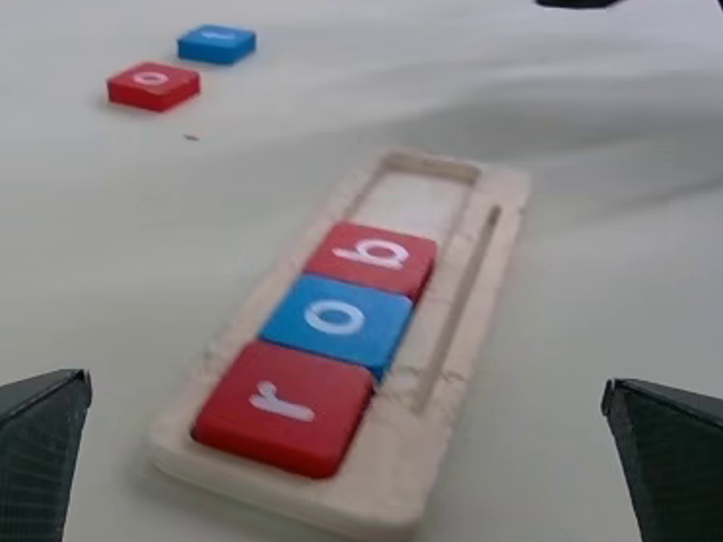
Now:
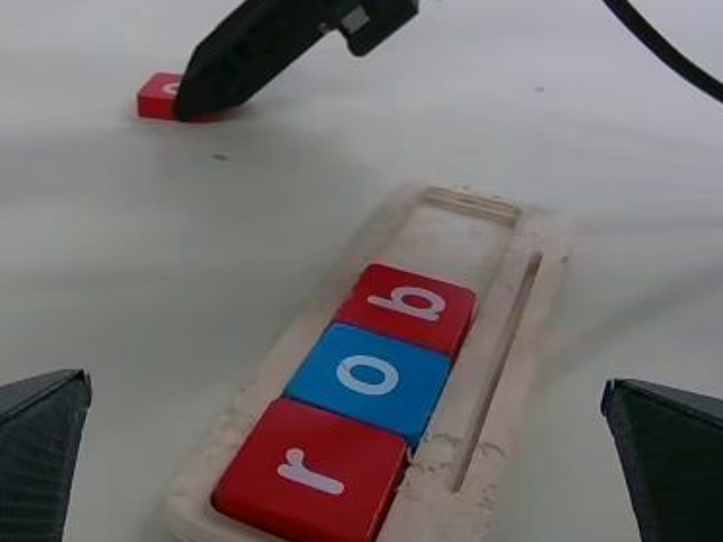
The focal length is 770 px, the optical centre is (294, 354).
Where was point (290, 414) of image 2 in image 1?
[263, 354]
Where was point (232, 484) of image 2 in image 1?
[210, 418]
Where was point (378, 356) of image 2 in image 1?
[344, 301]
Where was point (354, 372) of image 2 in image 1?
[322, 315]
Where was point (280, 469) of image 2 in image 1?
[255, 401]
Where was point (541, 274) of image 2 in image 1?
[499, 225]
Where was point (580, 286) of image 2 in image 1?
[539, 236]
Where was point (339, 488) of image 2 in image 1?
[309, 416]
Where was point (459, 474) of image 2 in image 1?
[422, 400]
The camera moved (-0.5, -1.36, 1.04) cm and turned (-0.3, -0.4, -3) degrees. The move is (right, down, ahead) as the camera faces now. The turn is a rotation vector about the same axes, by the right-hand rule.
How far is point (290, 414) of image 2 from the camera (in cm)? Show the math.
Match in image 1: (263, 354)
Lens distortion: small
Without the rotation = (263, 354) rotated by (0.3, 0.4, 3) degrees = (269, 348)
Parallax in y = 348 - 414 = -66 px
Pixels from centre = 348 - 354 = -6 px
Depth = (focal length · move down - pixels from centre · move ahead) / parallax = (770 · (-1.36) - (-6) · 1.04) / (-66) = (-1047.2 - (-6.24)) / (-66) = -1040.96 / (-66) = 15.8 cm
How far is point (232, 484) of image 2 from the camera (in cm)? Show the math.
Match in image 1: (210, 418)
Lens distortion: small
Without the rotation = (210, 418) rotated by (0.3, 0.4, 3) degrees = (212, 410)
Parallax in y = 410 - 484 = -74 px
Pixels from centre = 410 - 354 = 56 px
Depth = (focal length · move down - pixels from centre · move ahead) / parallax = (770 · (-1.36) - 56 · 1.04) / (-74) = (-1047.2 - 58.24) / (-74) = -1105.44 / (-74) = 14.9 cm
